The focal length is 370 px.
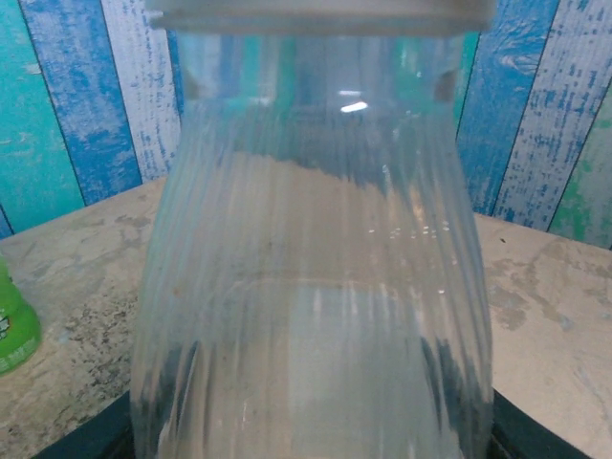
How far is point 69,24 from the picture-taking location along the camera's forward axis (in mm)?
457

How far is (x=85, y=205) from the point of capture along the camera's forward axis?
1.769 feet

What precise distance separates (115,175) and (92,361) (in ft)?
1.13

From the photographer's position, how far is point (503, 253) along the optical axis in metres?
0.46

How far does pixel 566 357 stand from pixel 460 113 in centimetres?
37.3

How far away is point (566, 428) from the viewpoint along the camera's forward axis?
0.27 meters

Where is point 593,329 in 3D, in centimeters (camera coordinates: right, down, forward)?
(27.3, 9.5, 35.3)

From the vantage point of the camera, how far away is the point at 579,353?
32.7 centimetres

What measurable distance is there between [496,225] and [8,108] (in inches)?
24.97

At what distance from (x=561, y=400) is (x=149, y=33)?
65.7 centimetres

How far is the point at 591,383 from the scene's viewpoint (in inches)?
11.83

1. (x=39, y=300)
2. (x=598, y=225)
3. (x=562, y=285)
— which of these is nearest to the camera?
(x=39, y=300)

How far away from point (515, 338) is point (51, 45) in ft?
1.99

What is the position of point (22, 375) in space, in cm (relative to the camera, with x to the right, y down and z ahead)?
(-22.4, 11.4, 29.0)

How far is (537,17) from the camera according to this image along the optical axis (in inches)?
18.17

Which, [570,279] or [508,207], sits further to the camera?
[508,207]

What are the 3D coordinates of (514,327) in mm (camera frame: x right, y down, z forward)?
(197, 93, 352)

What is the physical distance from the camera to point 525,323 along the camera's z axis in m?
0.36

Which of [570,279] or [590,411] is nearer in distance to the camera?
[590,411]

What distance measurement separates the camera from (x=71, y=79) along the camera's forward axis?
47.7cm

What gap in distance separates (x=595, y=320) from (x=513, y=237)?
0.15 m

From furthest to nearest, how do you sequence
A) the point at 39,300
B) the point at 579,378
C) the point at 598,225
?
the point at 598,225, the point at 39,300, the point at 579,378

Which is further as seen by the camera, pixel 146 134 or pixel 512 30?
pixel 146 134
